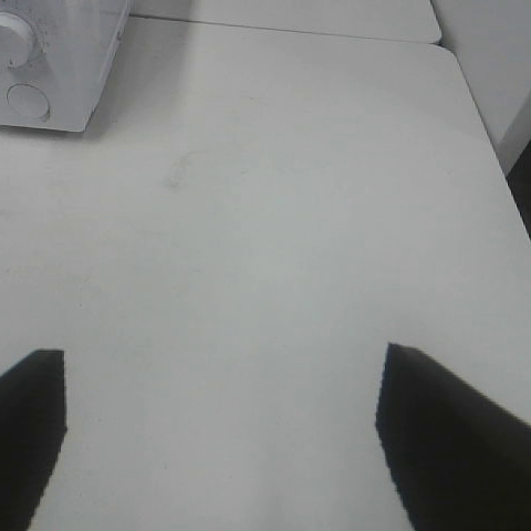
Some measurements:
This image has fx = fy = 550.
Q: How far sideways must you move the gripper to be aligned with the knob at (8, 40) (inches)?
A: Probably 6.2 in left.
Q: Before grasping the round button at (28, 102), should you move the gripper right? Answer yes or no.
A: No.
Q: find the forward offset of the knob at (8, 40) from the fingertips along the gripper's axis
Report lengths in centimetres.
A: Roughly 35.8 cm ahead of the tips.
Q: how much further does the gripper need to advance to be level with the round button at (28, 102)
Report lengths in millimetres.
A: I'd say 404 mm.
